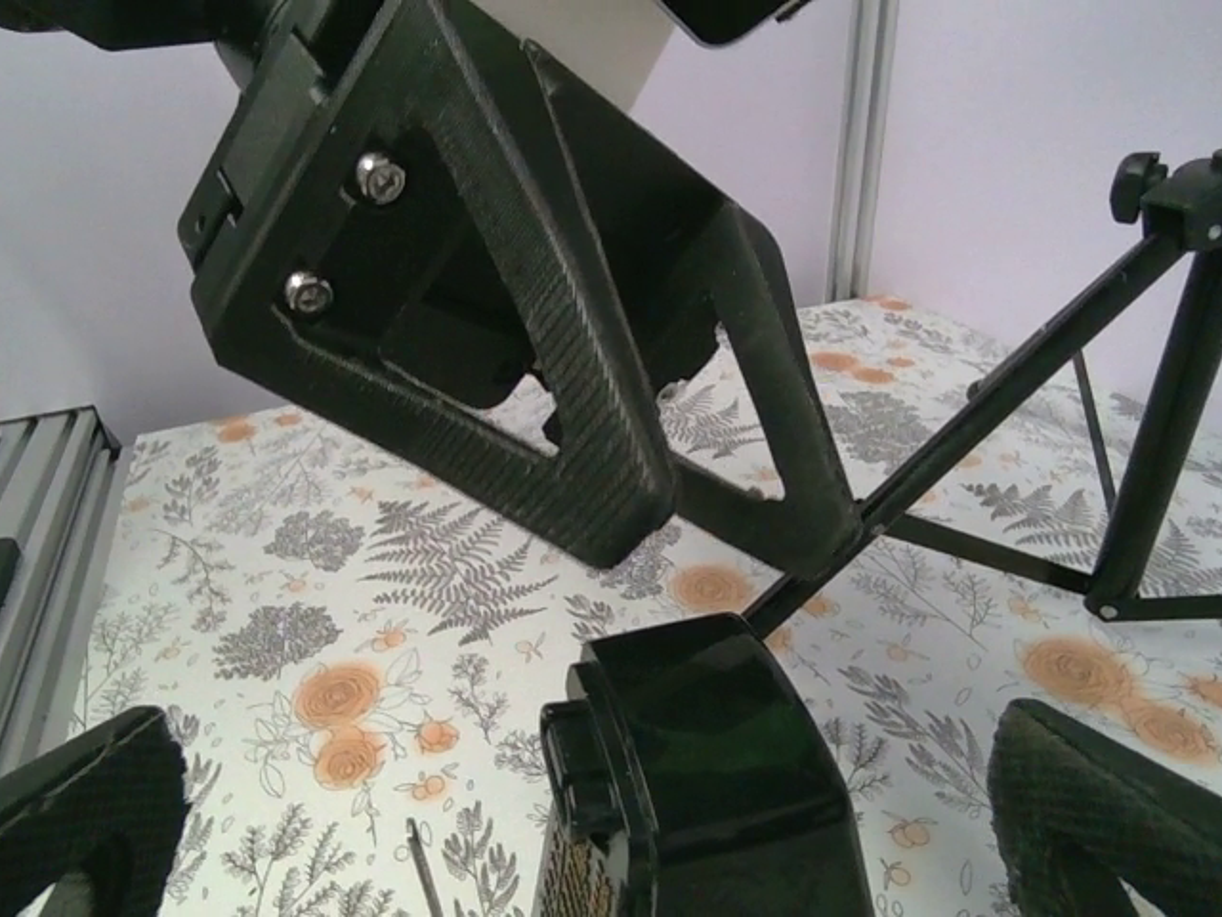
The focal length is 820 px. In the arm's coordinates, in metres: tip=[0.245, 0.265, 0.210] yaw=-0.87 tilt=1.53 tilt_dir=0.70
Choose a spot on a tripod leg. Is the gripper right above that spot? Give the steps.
Tripod leg: pixel (1221, 276)
Spot straight below the gripper: (592, 804)
Offset right in the picture: about 0.222 m
Offset up in the picture: about 0.225 m
Picture right, in the arm's axes = (cos(yaw), sin(yaw)) = (cos(-0.87), sin(-0.87)) = (0.645, -0.764)
Picture up, in the arm's axes = (-sin(yaw), cos(yaw)) = (0.764, 0.645)
Move = offset right * picture right + offset up * picture up = 0.222 * (0.645, -0.764) + 0.225 * (0.764, 0.645) = (0.315, -0.024) m
Target = tip + move = (0.245, 0.265) + (0.315, -0.024) = (0.560, 0.241) m
Distance to move = sqrt(0.315^2 + (-0.024)^2) = 0.316 m
Lined up (within 0.02 m)? 0.316 >= 0.02, so no
